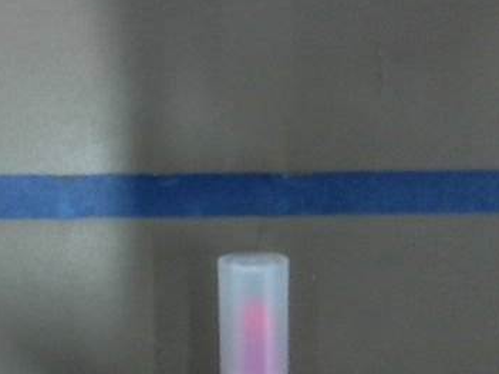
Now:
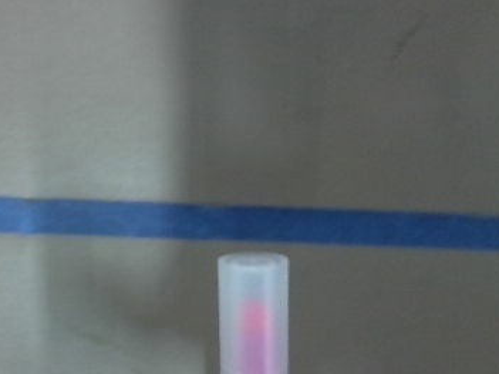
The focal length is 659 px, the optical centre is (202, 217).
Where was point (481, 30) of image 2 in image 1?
out of view
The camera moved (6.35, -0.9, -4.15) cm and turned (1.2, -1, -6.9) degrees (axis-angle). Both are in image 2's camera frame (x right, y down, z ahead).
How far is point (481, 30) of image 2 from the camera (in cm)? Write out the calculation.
In image 1: out of view, so can't triangulate
Depth by eye ≈ 18.5 cm
